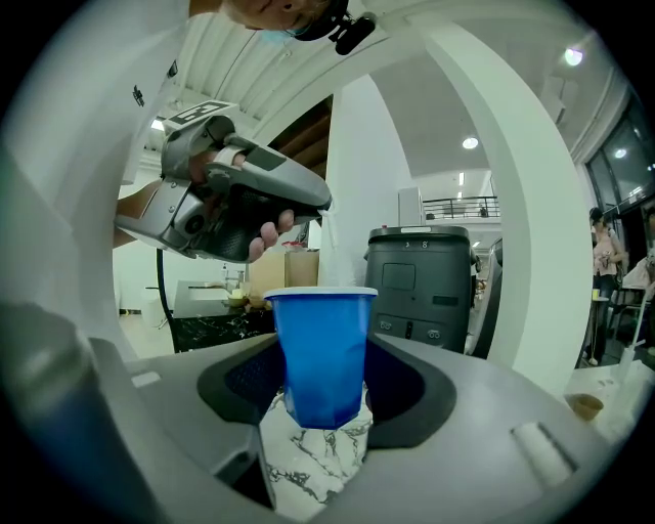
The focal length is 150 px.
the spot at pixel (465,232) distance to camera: 545 mm
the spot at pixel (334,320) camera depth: 73 mm
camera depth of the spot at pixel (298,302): 74 mm
